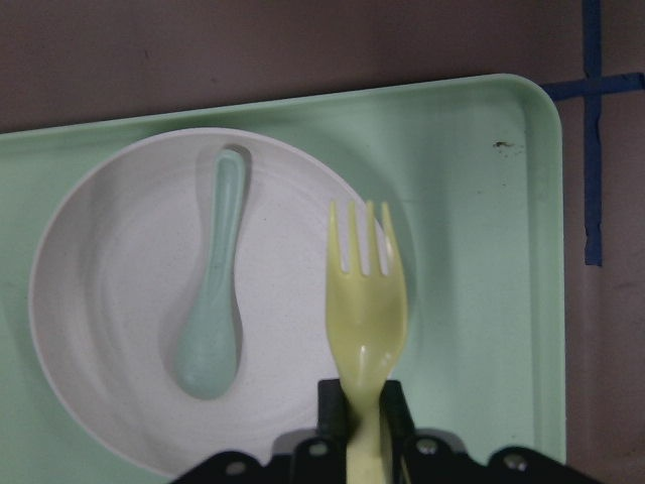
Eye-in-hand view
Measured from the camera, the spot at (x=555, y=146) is 25.4 cm away.
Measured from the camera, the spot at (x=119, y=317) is 26.8 cm away.
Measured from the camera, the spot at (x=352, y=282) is 15.3 cm away.
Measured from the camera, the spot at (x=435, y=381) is 28.6 cm away.
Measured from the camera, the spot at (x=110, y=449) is 26.5 cm away.
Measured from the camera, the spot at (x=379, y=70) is 25.4 cm away.
